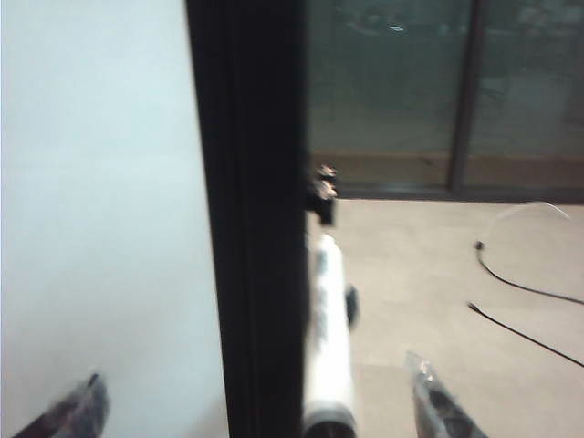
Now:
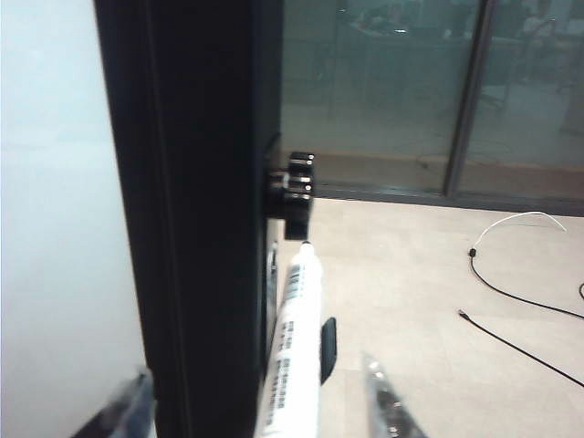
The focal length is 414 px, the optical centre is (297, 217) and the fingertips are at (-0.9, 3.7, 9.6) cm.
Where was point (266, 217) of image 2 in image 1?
[305, 210]
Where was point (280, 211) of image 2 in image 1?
[314, 203]
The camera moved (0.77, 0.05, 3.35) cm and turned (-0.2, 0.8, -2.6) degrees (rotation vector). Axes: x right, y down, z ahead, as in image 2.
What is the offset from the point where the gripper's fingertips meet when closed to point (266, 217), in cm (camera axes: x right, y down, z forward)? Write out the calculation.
Match in image 1: (305, 210)
Lens distortion: small
Corrected for the turn = (305, 210) rotated by (0.2, -0.8, 2.6) degrees = (300, 209)
Shift in x = 300 - 266 = 34 px
Pixels from centre = 300 - 297 = 3 px
Depth = (focal length * move right - pixels from centre * move ahead) / shift = (414 * 0.77 - 3 * 3.35) / 34 = (318.78 - 10.05) / 34 = 308.73 / 34 = 9.1 cm
Right of the camera = (x - centre x) * depth / focal length = (266 - 297) * 9.1 / 414 = -0.7 cm
Down from the camera = (y - centre y) * depth / focal length = (217 - 217) * 9.1 / 414 = 0.0 cm
From the fingertips = (right, down, depth) - fingertips = (-0.7, 0.0, 9.1) - (-0.9, 3.7, 9.6) = (0.2, -3.7, -0.5) cm
Between the fingers? no
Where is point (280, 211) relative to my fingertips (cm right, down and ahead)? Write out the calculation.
Match in image 1: (314, 203)
Lens distortion: small
Corrected for the turn = (314, 203) rotated by (0.2, -0.8, 2.6) degrees = (309, 202)
Shift in x = 309 - 280 = 29 px
Pixels from centre = 309 - 297 = 12 px
Depth = (focal length * move right - pixels from centre * move ahead) / shift = (414 * 0.77 - 12 * 3.35) / 29 = (318.78 - 40.2) / 29 = 278.58 / 29 = 9.6 cm
Right of the camera = (x - centre x) * depth / focal length = (280 - 297) * 9.6 / 414 = -0.4 cm
Down from the camera = (y - centre y) * depth / focal length = (211 - 217) * 9.6 / 414 = -0.1 cm
From the fingertips = (right, down, depth) - fingertips = (-0.4, -0.1, 9.6) - (-0.9, 3.7, 9.6) = (0.5, -3.8, 0.0) cm
Between the fingers? no
